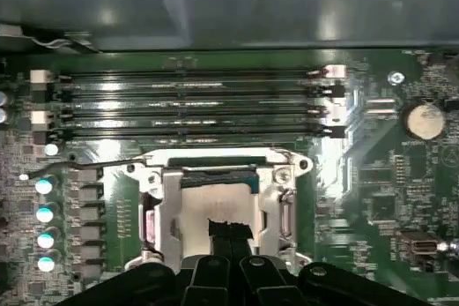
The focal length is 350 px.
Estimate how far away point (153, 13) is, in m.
0.117
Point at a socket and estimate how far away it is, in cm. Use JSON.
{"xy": [288, 191], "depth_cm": 18.8}
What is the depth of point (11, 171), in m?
0.191
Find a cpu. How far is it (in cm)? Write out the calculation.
Position in the image: (214, 210)
Edge pixels: (178, 222), (254, 214)
Apparent span = sqrt((254 - 178)^2 + (222 - 214)^2) = 76 px
True span: about 4.0 cm
Distance from the camera = focal length * true span / apparent span = 350 * 4.0 / 76 = 18.4 cm
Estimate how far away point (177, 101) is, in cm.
19.0
